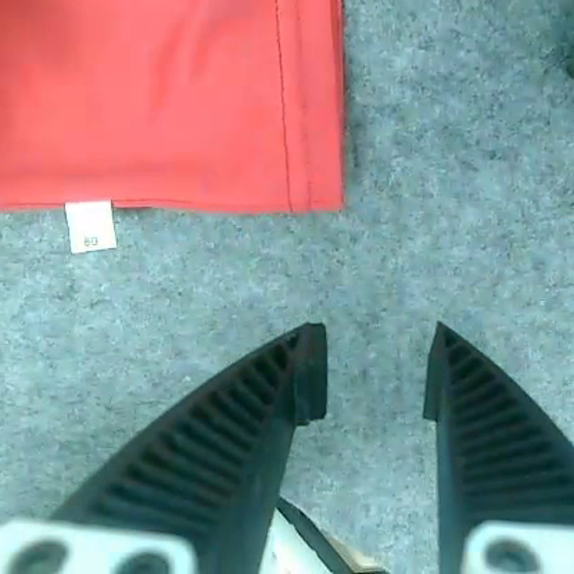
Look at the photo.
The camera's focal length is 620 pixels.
- Can I get the width of the small white tag in centimeters?
= 1.6
- How far back from the lens is the small white tag in centimeters?
= 21.9
